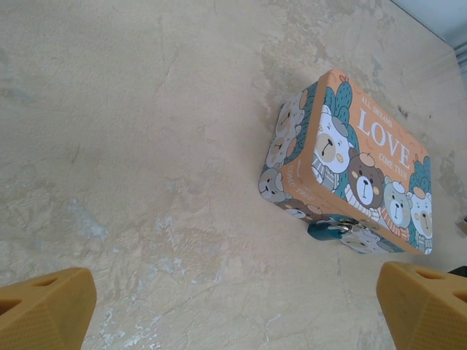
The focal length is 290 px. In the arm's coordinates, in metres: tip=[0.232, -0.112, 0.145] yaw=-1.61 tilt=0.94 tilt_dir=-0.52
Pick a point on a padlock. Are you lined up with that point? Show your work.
Padlock: at (326, 230)
Spot straight below the gripper: (135, 278)
Error right in the image ≈ 0.175 m
Error up in the image ≈ 0.045 m
Image right, in the arm's axes = (cos(yaw), sin(yaw)) = (cos(-1.61), sin(-1.61)) = (-0.039, -0.999)
Image up, in the arm's axes = (-sin(yaw), cos(yaw)) = (0.999, -0.039)
Move = error right × image right + error up × image up = 0.175 × (-0.039, -0.999) + 0.045 × (0.999, -0.039) = (0.038, -0.177) m
New position = tip + move = (0.232, -0.112) + (0.038, -0.177) = (0.270, -0.289) m
Length of the move = √(0.038² + (-0.177)²) = 0.181 m
Lined up (within 0.02 m)? 0.181 ≥ 0.02, so no
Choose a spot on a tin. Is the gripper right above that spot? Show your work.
Tin: at (350, 160)
Spot straight below the gripper: (135, 278)
Error right in the image ≈ 0.154 m
Error up in the image ≈ 0.096 m
Image right, in the arm's axes = (cos(yaw), sin(yaw)) = (cos(-1.61), sin(-1.61)) = (-0.039, -0.999)
Image up, in the arm's axes = (-sin(yaw), cos(yaw)) = (0.999, -0.039)
Move = error right × image right + error up × image up = 0.154 × (-0.039, -0.999) + 0.096 × (0.999, -0.039) = (0.090, -0.158) m
New position = tip + move = (0.232, -0.112) + (0.090, -0.158) = (0.322, -0.270) m
Length of the move = √(0.090² + (-0.158)²) = 0.182 m
Lined up (within 0.02 m)? 0.182 ≥ 0.02, so no
